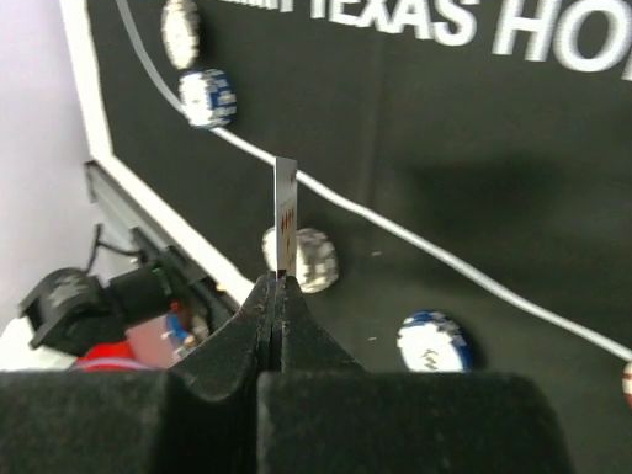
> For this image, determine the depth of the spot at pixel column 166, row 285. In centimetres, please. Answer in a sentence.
The depth of the spot at pixel column 166, row 285 is 55.0cm.
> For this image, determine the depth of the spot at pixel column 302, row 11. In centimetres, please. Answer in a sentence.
The depth of the spot at pixel column 302, row 11 is 25.2cm.
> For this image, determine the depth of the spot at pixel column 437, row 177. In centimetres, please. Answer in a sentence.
The depth of the spot at pixel column 437, row 177 is 22.0cm.
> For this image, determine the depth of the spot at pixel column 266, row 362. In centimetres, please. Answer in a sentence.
The depth of the spot at pixel column 266, row 362 is 8.7cm.
